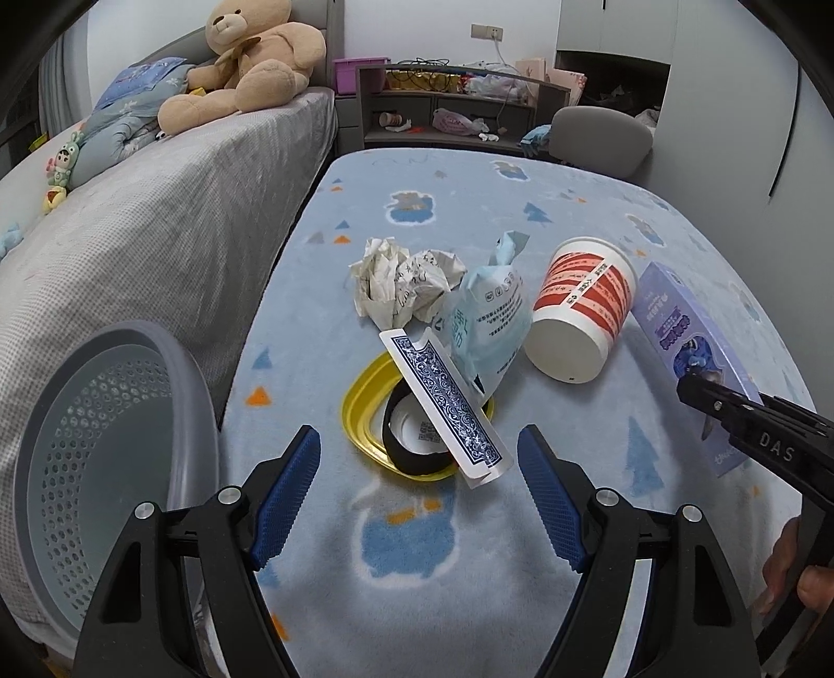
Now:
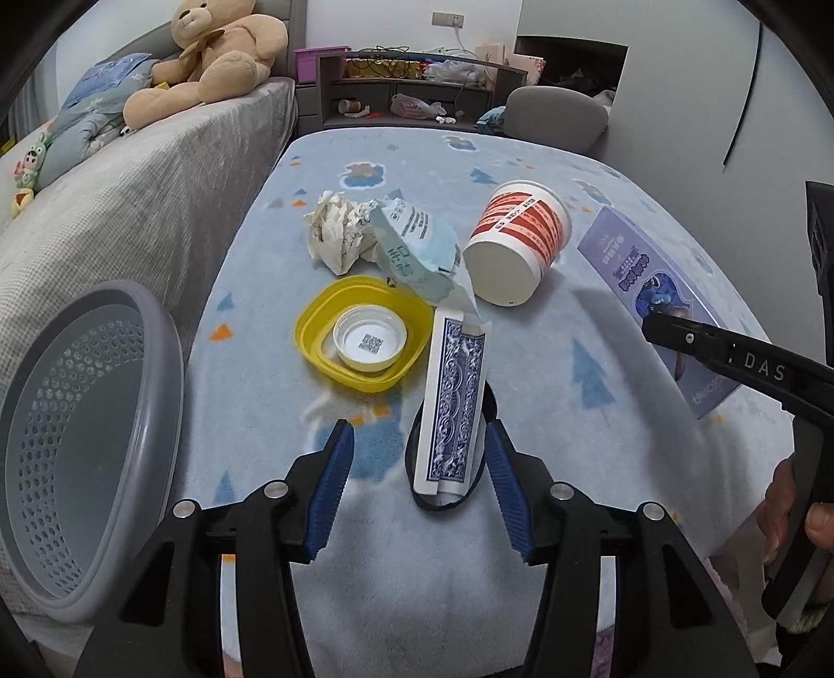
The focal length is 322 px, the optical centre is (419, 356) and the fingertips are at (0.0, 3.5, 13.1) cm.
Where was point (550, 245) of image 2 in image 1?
[619, 321]
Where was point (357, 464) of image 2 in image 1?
[405, 560]
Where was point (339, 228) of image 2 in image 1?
[389, 286]
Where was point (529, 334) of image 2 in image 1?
[588, 415]
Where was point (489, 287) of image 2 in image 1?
[550, 362]
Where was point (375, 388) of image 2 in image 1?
[427, 479]
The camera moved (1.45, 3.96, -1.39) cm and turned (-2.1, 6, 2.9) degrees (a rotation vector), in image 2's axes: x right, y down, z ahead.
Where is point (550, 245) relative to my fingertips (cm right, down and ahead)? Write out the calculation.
In image 1: (619, 321)
Lens distortion: too large to triangulate
Depth ≈ 19.3 cm
Right of the camera ≈ 8.7 cm
Down from the camera ≈ -7.3 cm
From the fingertips = (right, down, depth) - fingertips = (8.7, -7.3, 19.3) - (0.0, 3.5, 13.1) = (8.7, -10.8, 6.2) cm
Would closing now pinch that exact spot? no
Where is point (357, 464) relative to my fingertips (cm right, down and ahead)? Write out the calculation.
In image 1: (405, 560)
Lens distortion: too large to triangulate
Depth ≈ 14.6 cm
Right of the camera ≈ -2.9 cm
Down from the camera ≈ 5.2 cm
From the fingertips = (right, down, depth) - fingertips = (-2.9, 5.2, 14.6) - (0.0, 3.5, 13.1) = (-2.9, 1.7, 1.5) cm
Would closing now pinch that exact spot? no
